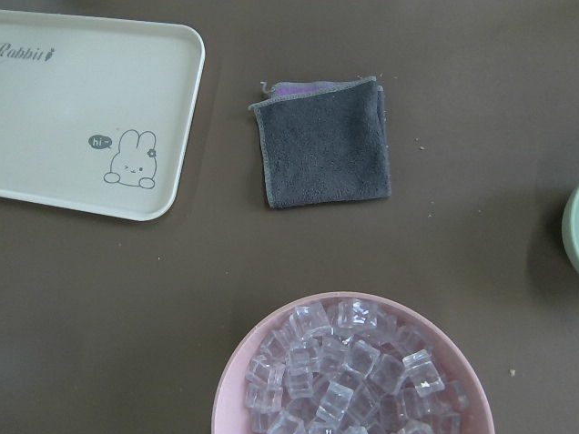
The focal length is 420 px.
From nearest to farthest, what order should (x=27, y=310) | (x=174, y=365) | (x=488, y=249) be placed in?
(x=488, y=249)
(x=174, y=365)
(x=27, y=310)

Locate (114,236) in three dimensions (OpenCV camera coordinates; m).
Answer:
(-0.188, 0.020, 0.452)

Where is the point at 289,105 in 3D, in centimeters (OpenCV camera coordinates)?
(0.0, -11.5, 43.3)

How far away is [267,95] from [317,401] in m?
0.30

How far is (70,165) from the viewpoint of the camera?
1.543 ft

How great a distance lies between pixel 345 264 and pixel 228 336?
13.7cm

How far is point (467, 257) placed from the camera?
15.64 inches

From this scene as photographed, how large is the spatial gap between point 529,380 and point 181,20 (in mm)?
511

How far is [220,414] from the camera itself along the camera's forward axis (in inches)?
12.40

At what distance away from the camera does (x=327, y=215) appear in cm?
42.3

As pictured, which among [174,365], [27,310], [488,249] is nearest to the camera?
[488,249]

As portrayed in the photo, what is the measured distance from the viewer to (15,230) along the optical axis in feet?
1.54

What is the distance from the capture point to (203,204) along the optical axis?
44.3 cm

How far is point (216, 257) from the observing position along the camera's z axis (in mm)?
433

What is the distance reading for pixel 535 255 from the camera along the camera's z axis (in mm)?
389

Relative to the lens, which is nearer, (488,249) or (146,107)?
(488,249)

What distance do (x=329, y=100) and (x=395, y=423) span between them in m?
0.30

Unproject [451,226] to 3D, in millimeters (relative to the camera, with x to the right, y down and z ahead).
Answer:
(155, 9, 403)

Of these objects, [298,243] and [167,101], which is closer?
[298,243]

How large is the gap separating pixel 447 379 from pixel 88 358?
0.35m

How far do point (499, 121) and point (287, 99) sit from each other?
21.1 cm

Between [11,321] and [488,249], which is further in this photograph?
[11,321]

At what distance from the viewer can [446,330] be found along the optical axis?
390mm
